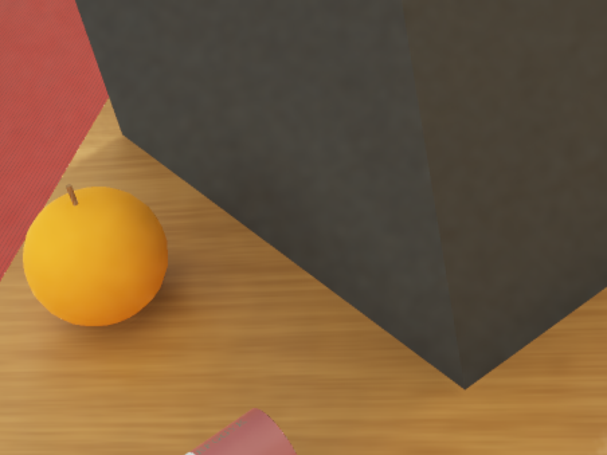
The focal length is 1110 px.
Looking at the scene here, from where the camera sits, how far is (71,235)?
482mm

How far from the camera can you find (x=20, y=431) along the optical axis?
1.554ft

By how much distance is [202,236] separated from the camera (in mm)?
559

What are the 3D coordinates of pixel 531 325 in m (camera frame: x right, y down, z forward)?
(0.092, 0.040, 0.450)

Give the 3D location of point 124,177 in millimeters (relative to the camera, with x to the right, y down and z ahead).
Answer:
(-99, -28, 618)

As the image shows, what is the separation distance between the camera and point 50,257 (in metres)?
0.48

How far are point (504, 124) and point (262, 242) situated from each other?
18.5 centimetres

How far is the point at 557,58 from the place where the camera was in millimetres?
393

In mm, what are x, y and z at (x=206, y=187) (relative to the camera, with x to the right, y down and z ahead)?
(-51, -21, 578)

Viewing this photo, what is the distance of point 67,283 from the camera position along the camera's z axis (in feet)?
1.58

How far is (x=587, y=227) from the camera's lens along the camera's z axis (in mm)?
445

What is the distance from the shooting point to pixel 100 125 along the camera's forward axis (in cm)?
67.0

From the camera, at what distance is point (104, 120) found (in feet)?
2.21
